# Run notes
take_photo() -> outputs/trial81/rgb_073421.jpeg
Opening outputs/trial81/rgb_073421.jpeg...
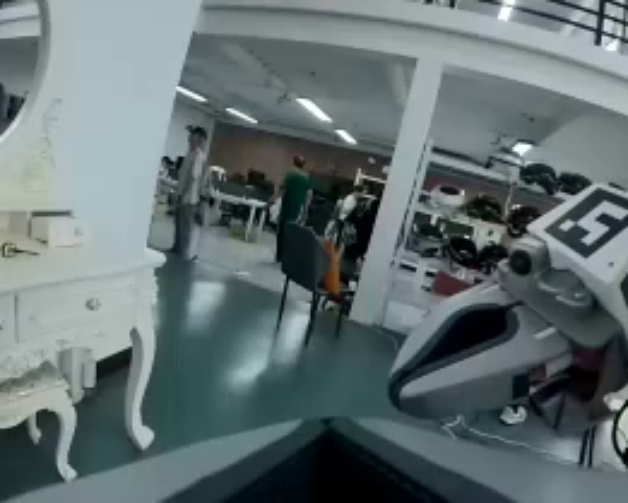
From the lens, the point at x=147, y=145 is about 98.8 centimeters away.
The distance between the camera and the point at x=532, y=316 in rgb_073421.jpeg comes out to 20.5 centimeters.
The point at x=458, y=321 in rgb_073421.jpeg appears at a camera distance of 22.5 centimeters.
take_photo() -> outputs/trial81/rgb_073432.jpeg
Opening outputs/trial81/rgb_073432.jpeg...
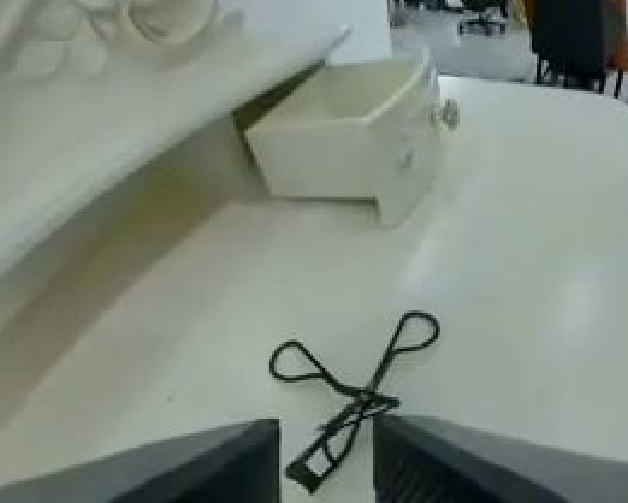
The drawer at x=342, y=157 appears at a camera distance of 22.3 centimeters.
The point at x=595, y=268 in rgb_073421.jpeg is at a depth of 17.3 centimeters.
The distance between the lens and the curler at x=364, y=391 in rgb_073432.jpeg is 16.2 centimeters.
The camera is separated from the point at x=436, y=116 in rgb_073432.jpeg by 25.0 centimeters.
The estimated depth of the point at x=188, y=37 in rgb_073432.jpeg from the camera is 30.5 centimeters.
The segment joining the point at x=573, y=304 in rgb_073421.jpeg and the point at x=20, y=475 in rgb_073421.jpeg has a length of 139.7 centimeters.
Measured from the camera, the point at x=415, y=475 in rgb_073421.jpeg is 7.5 centimeters away.
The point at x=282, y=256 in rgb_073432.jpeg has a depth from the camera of 23.8 centimeters.
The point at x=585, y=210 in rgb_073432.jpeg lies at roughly 22.0 centimeters from the camera.
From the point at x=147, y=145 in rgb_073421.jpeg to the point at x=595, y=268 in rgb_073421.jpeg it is 108.7 centimeters.
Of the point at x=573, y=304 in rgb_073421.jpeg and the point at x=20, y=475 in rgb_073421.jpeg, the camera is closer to the point at x=573, y=304 in rgb_073421.jpeg.
